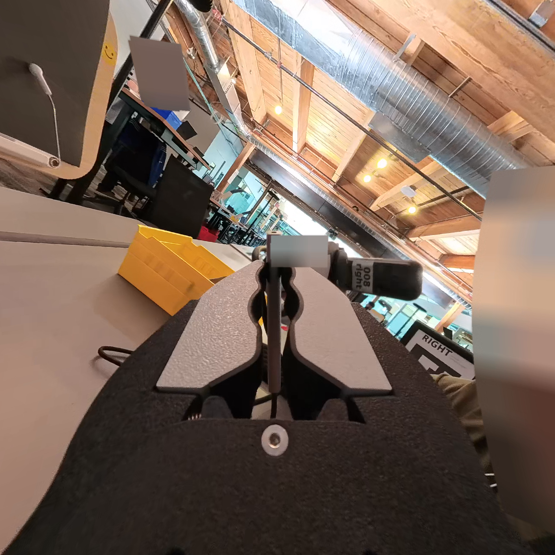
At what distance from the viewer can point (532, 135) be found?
2.425 m

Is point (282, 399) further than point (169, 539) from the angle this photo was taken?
Yes

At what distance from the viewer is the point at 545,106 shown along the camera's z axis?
5.523 feet

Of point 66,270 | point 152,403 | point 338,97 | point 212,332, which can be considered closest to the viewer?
point 152,403

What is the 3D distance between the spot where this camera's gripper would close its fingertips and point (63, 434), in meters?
0.221

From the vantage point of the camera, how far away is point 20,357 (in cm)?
21.3

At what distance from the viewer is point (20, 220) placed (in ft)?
1.251

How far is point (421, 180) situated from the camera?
367.6 centimetres

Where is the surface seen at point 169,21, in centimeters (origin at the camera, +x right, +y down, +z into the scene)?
(-200.6, -476.2, 432.7)

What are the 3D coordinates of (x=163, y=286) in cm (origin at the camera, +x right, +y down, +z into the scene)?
(-20.9, 1.7, 42.5)

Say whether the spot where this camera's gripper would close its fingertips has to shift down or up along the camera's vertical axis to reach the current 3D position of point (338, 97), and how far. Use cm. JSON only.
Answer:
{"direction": "up", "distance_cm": 290.4}

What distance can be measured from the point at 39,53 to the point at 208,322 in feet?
1.252

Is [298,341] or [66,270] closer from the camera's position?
[298,341]

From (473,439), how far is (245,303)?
42.9 cm

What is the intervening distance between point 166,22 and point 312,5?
13.065ft

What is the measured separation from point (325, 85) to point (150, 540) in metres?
4.908

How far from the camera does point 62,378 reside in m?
0.221

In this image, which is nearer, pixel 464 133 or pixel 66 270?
pixel 66 270

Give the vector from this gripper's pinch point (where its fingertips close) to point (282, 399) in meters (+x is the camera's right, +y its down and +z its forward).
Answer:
(0.010, 0.235, 0.288)

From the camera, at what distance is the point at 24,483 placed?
152 millimetres

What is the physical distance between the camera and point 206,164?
9.503 feet

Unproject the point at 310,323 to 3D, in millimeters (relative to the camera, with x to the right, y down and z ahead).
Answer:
(12, 17, 84)

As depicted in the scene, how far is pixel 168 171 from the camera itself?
1.334 metres

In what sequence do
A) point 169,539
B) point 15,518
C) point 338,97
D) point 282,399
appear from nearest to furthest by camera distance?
point 169,539
point 15,518
point 282,399
point 338,97

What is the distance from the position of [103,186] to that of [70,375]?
3.225 meters

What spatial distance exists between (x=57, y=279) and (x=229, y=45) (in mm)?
6070

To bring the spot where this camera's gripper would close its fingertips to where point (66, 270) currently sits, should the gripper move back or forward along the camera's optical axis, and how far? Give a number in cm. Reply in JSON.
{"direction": "forward", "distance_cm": 21.0}
